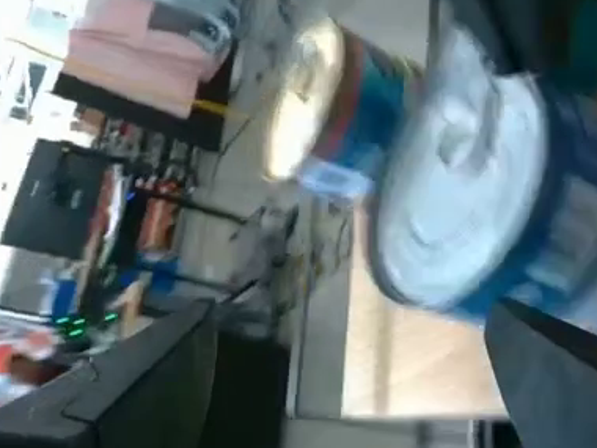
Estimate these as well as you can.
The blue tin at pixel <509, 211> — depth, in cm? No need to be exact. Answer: 13 centimetres
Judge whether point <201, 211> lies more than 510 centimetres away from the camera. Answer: no
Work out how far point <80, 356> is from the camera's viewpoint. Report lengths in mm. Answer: 2952 millimetres
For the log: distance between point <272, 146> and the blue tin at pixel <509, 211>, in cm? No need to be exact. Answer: 16 centimetres
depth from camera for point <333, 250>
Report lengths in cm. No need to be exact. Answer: 251 centimetres
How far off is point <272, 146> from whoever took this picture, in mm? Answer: 274 millimetres
